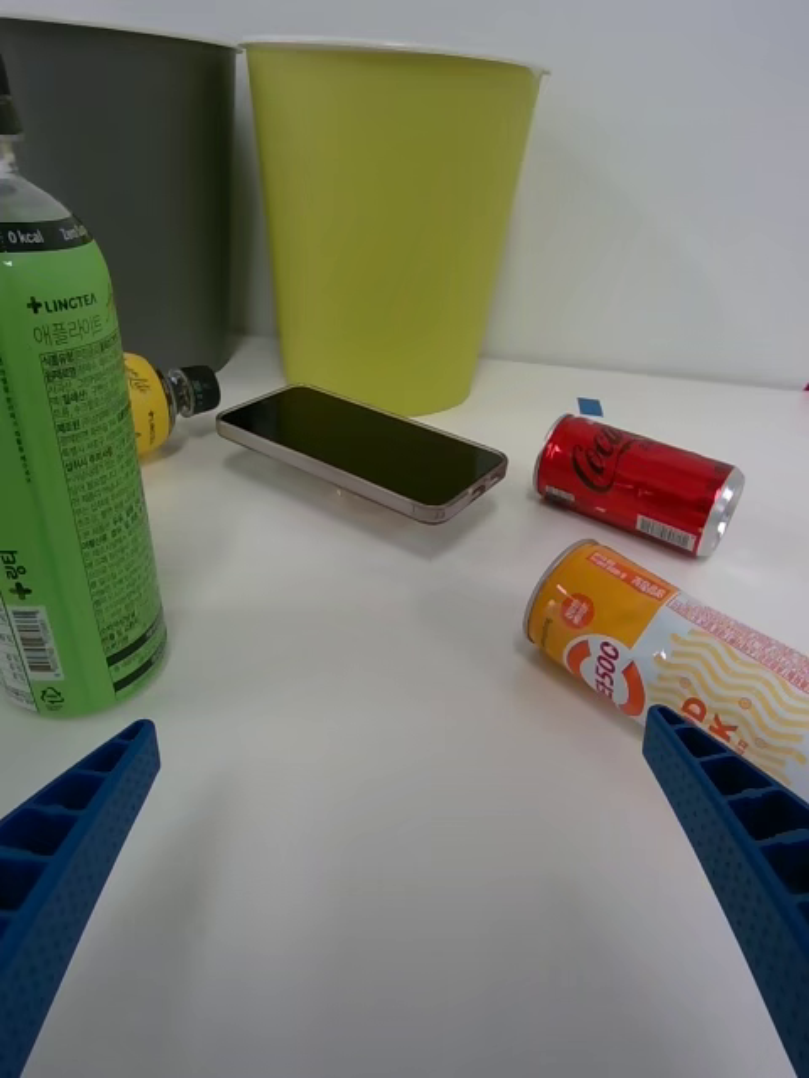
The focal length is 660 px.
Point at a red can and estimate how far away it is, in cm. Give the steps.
Position in the image: (691, 502)
Endpoints: (545, 448), (730, 517)
Size in the image = √((730 − 545)² + (517 − 448)²) = 197 px
Actual size ≈ 10.6 cm
Depth = focal length × actual size / size in the image = 660 × 10.6 / 197 = 35.5 cm
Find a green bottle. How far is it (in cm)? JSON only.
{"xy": [80, 608], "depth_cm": 21.8}
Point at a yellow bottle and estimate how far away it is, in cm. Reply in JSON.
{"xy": [155, 401], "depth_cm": 39.3}
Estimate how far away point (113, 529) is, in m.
0.22
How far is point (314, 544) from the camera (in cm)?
35.2
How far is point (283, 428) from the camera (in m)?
0.38
